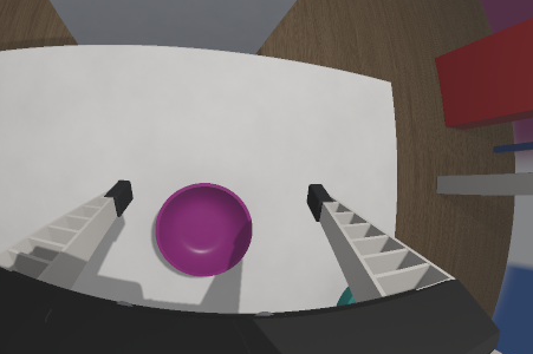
[request] To line the hand up with the bowl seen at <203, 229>, how far left or right, and how far up or down (centimetres)? Round it. Number only. Use signs: + is right and down.
[reply] -2, +7
[request] tcp to the bowl along the approach axis, how far
In centimetres, please. Round it. Number only.
[reply] 6
[request] Sideways adjustment for point <391, 172> (centimetres)? Round it. Number only. Positive means right.
[reply] +21
